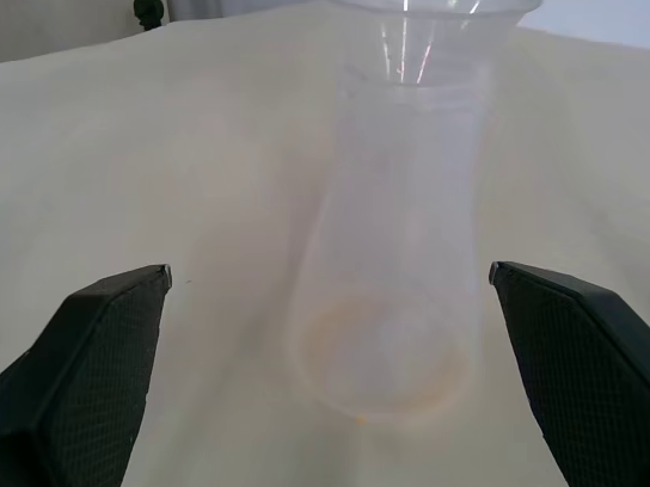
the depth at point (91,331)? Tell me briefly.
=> Looks like 64 millimeters.
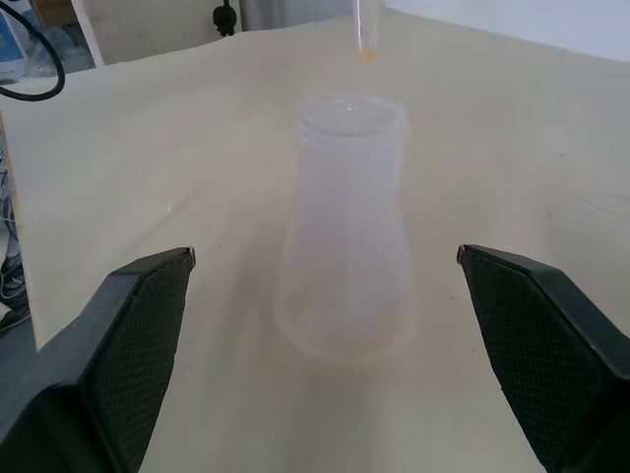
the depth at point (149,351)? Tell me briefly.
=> Looks like 72 millimeters.
